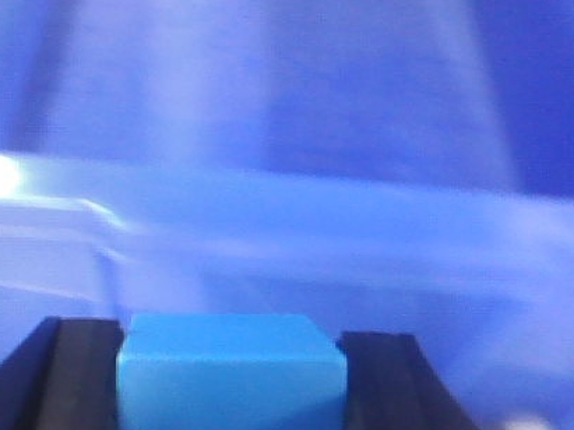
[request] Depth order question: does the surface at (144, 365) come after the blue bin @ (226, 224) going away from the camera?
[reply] No
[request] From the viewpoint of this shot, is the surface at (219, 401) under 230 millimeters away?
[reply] Yes
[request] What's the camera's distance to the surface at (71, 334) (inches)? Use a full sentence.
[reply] Along the camera's viewing axis, the surface at (71, 334) is 4.2 inches out.
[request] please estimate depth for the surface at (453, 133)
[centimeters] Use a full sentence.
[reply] Seen from the camera, the surface at (453, 133) lies at a depth of 45.2 centimeters.
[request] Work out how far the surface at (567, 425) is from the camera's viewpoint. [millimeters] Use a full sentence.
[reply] Along the camera's viewing axis, the surface at (567, 425) is 325 millimeters out.
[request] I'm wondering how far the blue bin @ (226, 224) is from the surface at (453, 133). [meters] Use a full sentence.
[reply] The vector from the surface at (453, 133) to the blue bin @ (226, 224) has a length of 0.303 meters.
